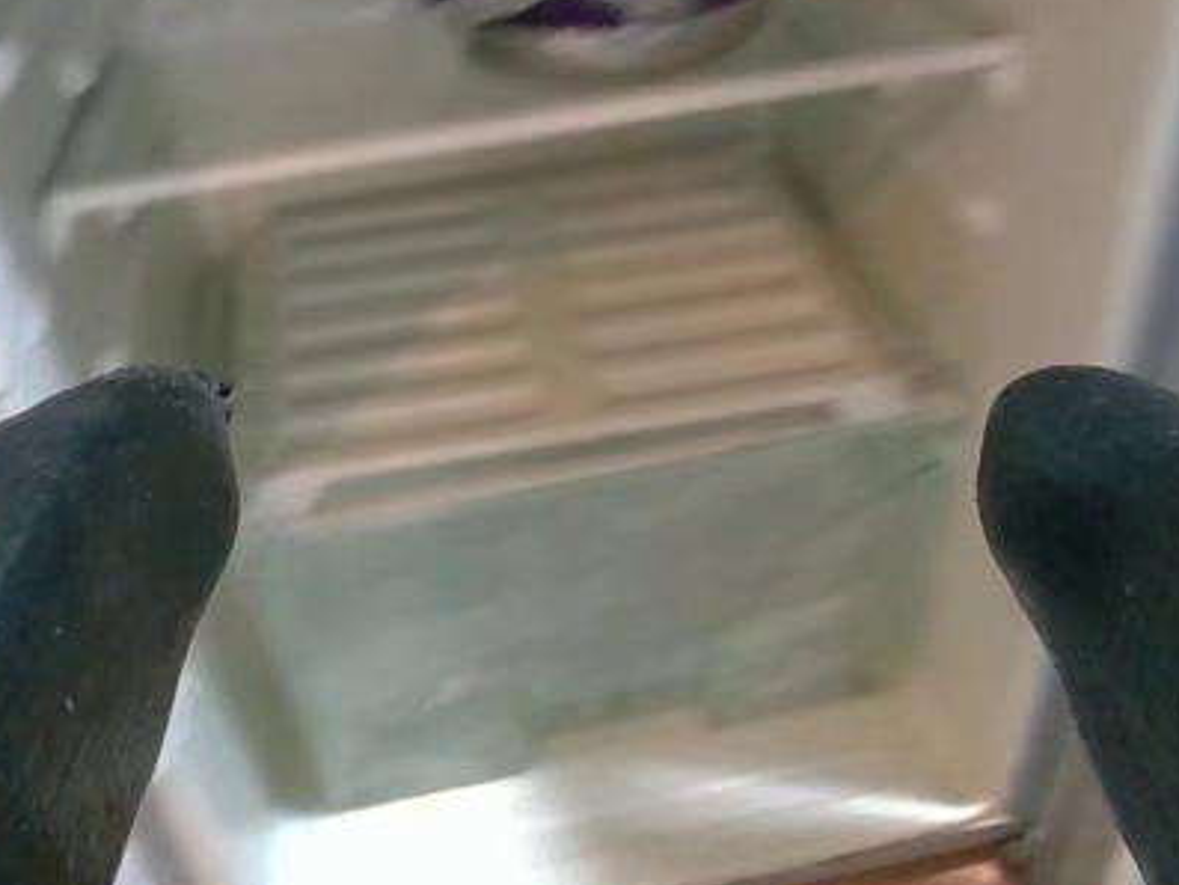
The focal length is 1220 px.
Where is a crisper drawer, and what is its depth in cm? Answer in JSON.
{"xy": [595, 461], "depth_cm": 56.8}
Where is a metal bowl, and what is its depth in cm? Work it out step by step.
Location: (639, 49)
Opposite edges: (484, 59), (755, 29)
Span in pixels = √((755 - 484)² + (59 - 29)²) = 273 px
Actual span ≈ 11.0 cm
Distance from the camera = focal length × actual span / span in pixels = 1220 × 11.0 / 273 = 49.2 cm
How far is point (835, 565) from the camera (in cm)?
64.7
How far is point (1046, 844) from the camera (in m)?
0.615
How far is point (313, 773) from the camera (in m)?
0.670
